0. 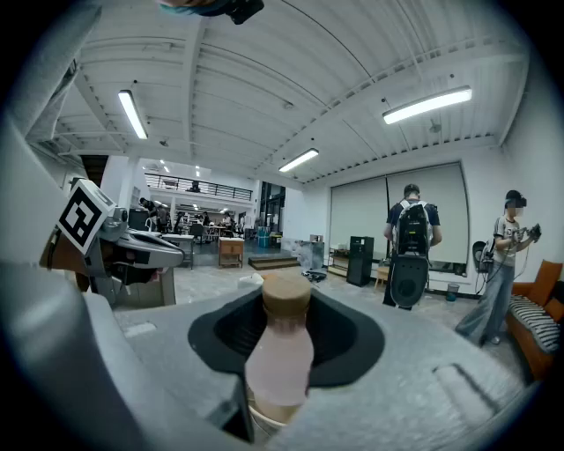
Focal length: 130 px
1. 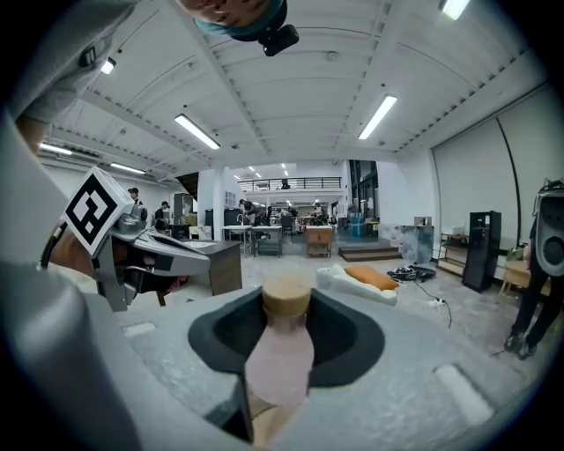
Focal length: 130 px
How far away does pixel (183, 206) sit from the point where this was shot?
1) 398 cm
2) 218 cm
1
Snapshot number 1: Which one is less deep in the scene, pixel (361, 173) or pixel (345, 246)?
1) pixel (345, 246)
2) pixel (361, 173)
1
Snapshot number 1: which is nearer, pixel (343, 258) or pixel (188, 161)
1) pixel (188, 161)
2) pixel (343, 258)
2
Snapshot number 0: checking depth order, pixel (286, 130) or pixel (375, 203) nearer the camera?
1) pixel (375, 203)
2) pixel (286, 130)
2
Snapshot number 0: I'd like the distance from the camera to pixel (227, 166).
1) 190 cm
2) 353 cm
2
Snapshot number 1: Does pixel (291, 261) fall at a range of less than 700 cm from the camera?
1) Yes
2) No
1
